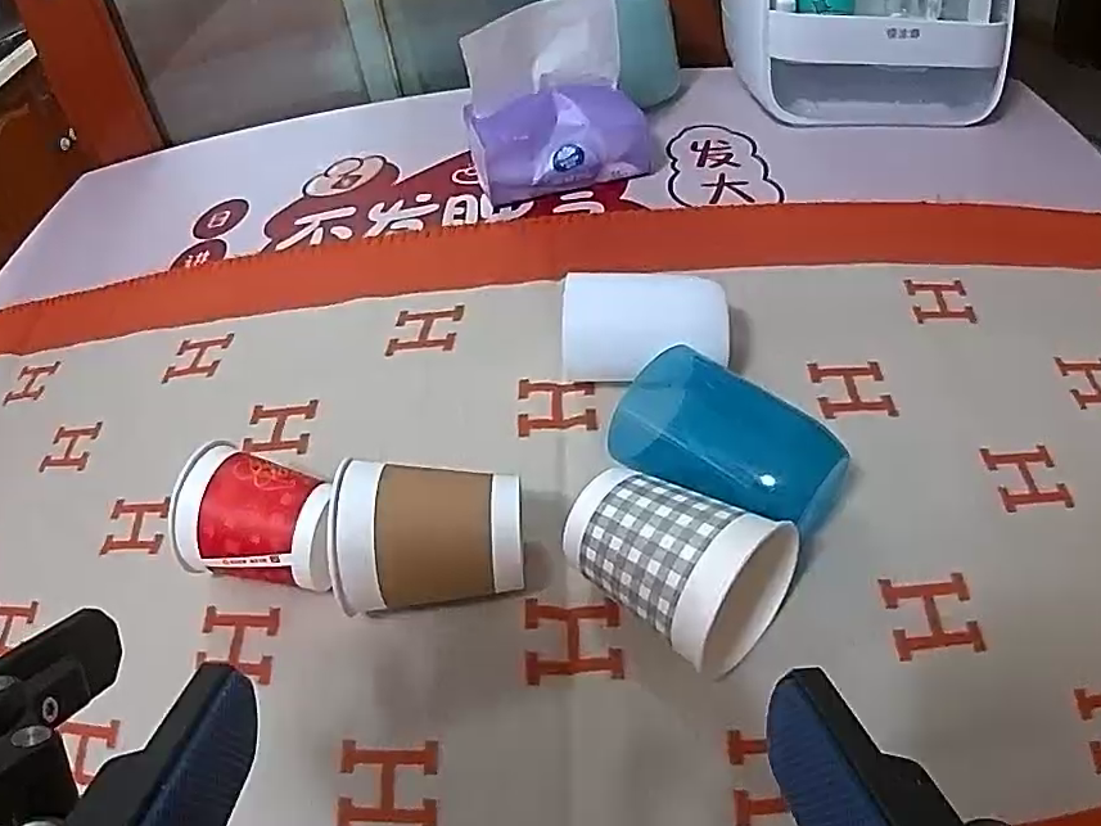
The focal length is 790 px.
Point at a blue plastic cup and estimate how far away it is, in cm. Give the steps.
Position in the image: (694, 424)
Opposite edges: (625, 392), (838, 490)
Apparent size = √((838 − 625)² + (490 − 392)²) = 234 px
Physical size ≈ 11.3 cm
Depth = focal length × physical size ÷ apparent size = 790 × 11.3 ÷ 234 = 38.1 cm
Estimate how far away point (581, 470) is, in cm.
43.3
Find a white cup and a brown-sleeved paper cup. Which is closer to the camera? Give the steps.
White cup: pixel (622, 319), depth ≈ 43.2 cm
Brown-sleeved paper cup: pixel (415, 533), depth ≈ 35.4 cm
Comparison: 35.4 < 43.2
Closer to the camera: brown-sleeved paper cup
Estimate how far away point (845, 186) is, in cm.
57.5
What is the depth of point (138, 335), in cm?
59.1
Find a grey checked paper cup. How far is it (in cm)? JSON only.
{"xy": [702, 569], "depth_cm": 30.7}
